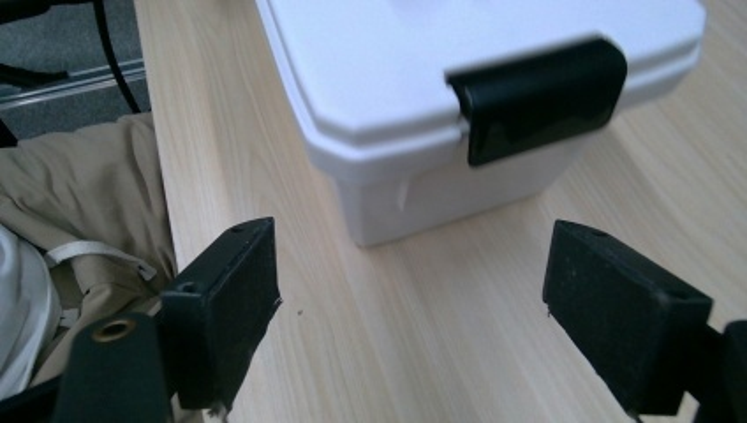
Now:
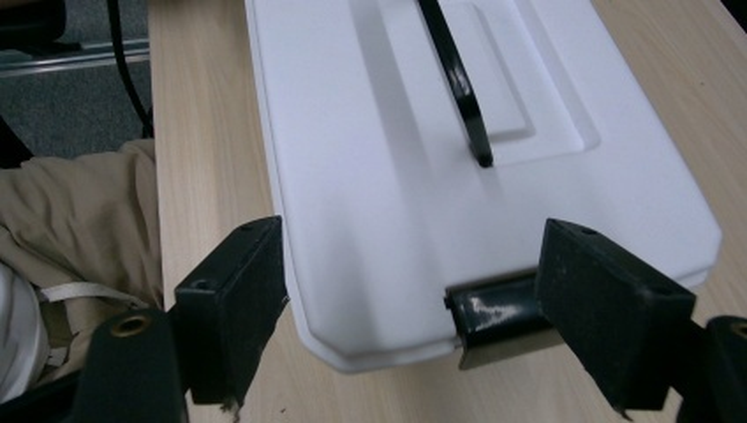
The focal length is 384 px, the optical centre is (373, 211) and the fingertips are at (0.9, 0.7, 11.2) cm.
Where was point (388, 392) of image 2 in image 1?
[403, 282]
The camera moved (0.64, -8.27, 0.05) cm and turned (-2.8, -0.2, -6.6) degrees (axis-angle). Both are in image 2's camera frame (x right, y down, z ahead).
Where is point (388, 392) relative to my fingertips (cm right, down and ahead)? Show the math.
Same point in image 1: (403, 282)
Lens distortion: small
Corrected for the turn = (403, 282) rotated by (2.8, 0.2, 6.6) degrees = (397, 266)
Shift in y = 266 - 392 = -126 px
Pixels from centre = 266 - 211 = 55 px
Depth = (focal length · move down - pixels from centre · move ahead) / shift = (384 · (-8.27) - 55 · 0.05) / (-126) = (-3175.68 - 2.75) / (-126) = -3178.43 / (-126) = 25.2 cm
Right of the camera = (x - centre x) · depth / focal length = (388 - 373) · 25.2 / 384 = 1.0 cm
Down from the camera = (y - centre y) · depth / focal length = (392 - 211) · 25.2 / 384 = 11.9 cm
Offset = (right, down, depth) - fingertips = (1.0, 11.9, 25.2) - (0.9, 0.7, 11.2) = (0.1, 11.2, 14.0) cm
If I closed now, would that point be between the fingertips? no
